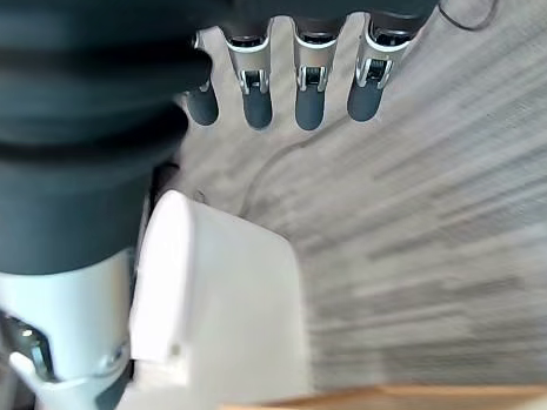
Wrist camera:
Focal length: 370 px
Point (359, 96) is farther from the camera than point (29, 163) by 12.7 centimetres.
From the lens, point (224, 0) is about 5.9 centimetres away.
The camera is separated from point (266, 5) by 7.9 centimetres.
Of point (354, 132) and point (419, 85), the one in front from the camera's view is point (419, 85).
